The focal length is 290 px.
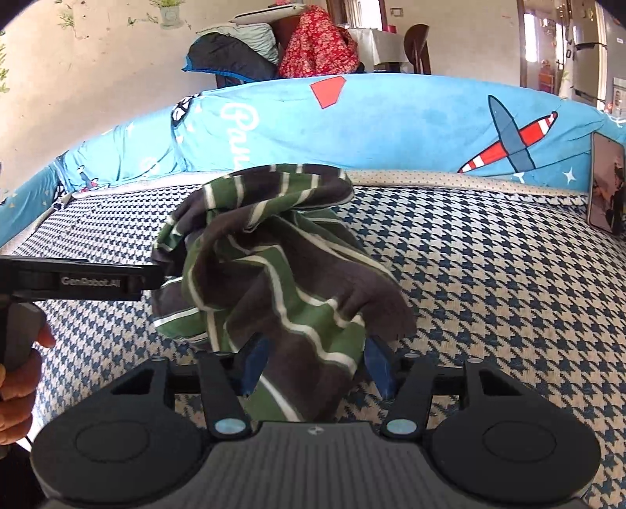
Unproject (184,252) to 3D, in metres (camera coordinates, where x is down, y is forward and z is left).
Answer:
(-0.021, 0.295, 0.142)

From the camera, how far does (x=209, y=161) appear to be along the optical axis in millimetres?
538

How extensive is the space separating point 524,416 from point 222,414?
0.072 m

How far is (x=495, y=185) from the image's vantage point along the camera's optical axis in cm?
36.2

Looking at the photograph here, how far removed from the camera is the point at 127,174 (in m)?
0.642

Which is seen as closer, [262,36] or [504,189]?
[504,189]

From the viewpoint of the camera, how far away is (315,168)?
0.967 ft

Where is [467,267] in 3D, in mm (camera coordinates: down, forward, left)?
(-5, 270, -156)

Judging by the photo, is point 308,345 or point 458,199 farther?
point 458,199

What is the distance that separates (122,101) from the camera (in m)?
1.132

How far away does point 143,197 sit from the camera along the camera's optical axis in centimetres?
56.2

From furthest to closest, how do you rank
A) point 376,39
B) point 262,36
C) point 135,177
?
point 376,39, point 262,36, point 135,177

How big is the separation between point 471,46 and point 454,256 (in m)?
3.731

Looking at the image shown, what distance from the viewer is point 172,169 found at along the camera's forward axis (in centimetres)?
58.0

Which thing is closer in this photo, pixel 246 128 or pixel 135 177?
pixel 246 128

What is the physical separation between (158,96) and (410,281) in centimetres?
177.9

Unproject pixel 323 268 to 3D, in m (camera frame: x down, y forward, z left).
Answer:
(-0.003, 0.242, -0.007)

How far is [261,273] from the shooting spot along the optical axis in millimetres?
213

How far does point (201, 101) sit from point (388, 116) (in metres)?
0.380

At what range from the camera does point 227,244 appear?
0.239 m

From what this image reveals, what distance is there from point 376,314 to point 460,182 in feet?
0.969

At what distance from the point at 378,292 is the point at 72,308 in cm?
43.9

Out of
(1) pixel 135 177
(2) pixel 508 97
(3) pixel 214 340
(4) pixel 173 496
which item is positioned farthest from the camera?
(1) pixel 135 177
